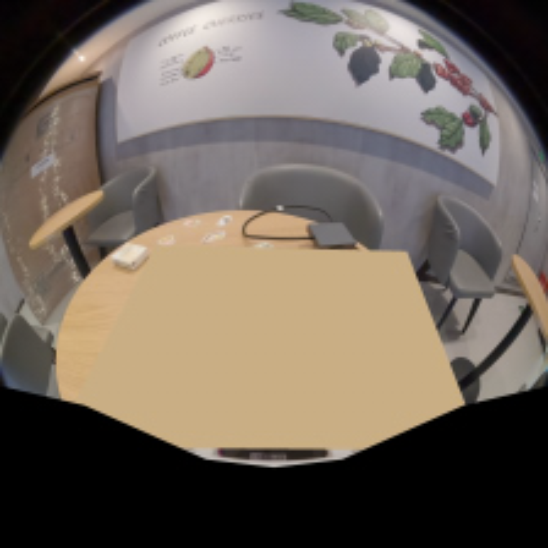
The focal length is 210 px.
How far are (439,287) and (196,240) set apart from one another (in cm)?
196.9

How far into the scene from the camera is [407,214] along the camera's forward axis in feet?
3.972

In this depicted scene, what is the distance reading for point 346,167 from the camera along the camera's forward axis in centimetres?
112.3

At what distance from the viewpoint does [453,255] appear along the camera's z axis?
0.822 metres

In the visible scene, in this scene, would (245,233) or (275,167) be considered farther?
(275,167)

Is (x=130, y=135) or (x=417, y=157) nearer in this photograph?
(x=417, y=157)

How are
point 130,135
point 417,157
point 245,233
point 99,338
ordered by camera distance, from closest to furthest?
point 99,338 → point 245,233 → point 417,157 → point 130,135

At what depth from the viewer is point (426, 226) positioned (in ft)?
4.019

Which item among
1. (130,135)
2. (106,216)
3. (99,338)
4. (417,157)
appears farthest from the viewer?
(106,216)

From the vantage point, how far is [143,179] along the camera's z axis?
4.290 feet

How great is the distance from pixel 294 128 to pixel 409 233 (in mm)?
1052

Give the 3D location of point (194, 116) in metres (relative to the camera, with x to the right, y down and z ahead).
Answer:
(-0.503, -0.988, 0.999)

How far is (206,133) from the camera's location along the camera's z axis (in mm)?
1099

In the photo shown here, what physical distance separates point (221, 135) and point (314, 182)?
0.669 metres

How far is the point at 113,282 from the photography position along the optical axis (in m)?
0.284

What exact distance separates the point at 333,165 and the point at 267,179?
0.463 metres

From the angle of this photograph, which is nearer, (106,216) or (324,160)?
(324,160)

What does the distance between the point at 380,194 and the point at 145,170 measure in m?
1.675

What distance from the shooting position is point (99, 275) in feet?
0.971

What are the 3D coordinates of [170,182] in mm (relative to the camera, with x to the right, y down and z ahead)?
(-780, -681, 1361)

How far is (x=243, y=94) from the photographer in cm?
88.9

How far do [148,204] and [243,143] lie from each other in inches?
28.86

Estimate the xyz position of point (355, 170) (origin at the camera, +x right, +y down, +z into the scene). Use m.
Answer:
(0.492, -0.623, 1.119)
